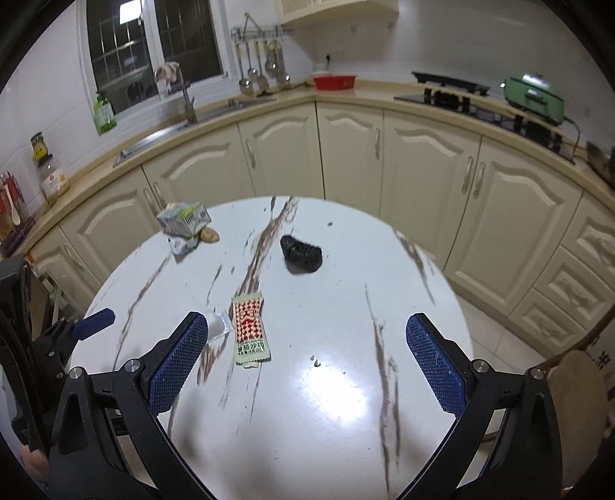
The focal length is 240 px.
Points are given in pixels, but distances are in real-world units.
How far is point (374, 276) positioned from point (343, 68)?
173.8 cm

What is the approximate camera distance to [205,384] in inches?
8.01

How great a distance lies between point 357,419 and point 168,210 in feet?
1.441

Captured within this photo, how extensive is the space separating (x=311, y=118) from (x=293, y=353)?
1.167 metres

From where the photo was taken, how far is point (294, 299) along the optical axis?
0.275 metres

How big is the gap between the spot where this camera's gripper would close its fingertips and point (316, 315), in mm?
131

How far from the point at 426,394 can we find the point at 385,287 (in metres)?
0.135

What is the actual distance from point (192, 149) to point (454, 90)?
1056 mm

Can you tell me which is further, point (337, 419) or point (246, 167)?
point (246, 167)

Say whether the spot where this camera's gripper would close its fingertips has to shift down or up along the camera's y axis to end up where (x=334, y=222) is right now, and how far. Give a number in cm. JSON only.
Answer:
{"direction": "up", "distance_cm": 7.8}

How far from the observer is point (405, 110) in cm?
72.9

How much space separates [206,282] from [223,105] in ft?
4.483

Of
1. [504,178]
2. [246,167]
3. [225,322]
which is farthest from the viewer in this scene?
[246,167]

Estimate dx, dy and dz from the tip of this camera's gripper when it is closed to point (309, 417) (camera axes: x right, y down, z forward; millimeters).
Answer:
(3, 115, 44)

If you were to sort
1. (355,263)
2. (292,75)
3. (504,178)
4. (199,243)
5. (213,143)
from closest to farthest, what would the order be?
(355,263) < (199,243) < (504,178) < (213,143) < (292,75)

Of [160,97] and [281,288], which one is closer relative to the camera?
[281,288]

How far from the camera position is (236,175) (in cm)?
100.2

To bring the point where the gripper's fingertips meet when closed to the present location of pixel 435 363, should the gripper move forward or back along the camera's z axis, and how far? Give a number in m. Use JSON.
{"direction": "back", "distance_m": 0.053}

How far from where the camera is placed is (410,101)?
2.453 ft

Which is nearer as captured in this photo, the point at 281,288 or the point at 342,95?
the point at 281,288

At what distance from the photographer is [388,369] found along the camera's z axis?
0.647ft

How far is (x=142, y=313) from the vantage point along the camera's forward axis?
0.277m

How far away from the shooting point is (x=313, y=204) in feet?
1.366

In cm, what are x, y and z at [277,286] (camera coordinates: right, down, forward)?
(-3.4, 4.7, 29.1)

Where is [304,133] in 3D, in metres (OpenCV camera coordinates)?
(-0.004, -0.589, 1.114)

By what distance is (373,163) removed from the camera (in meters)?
1.012

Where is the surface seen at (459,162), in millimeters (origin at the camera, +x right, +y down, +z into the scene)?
(552, -310, 681)
